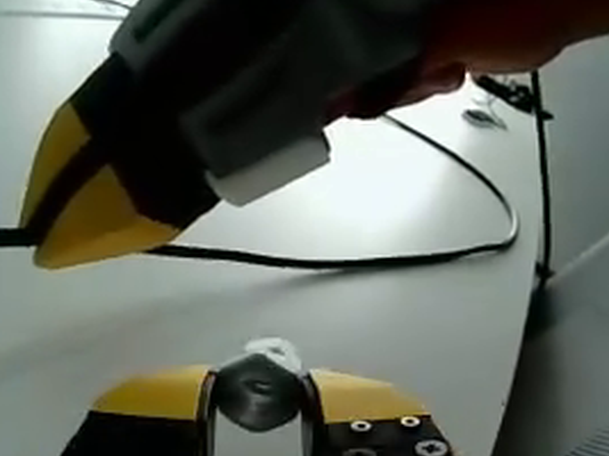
Find the distance between the gland at (256, 386) and pixel (448, 71). Answer in cm. Digits only. -> 11.9
Find the distance between pixel (67, 21) and pixel (35, 322). Answer in cm. Digits only. -> 44.6
Find the distance between pixel (90, 302) and pixel (283, 409). Answer in cm. Digits only. -> 10.7
Find the distance between pixel (338, 338) and pixel (575, 92). Answer in cm. Digits only. -> 236.1
What is the depth value of the gland at (256, 386) in cm? Digits only. -> 12.0
depth of pixel (67, 21)
Answer in cm. Digits only. -> 47.2
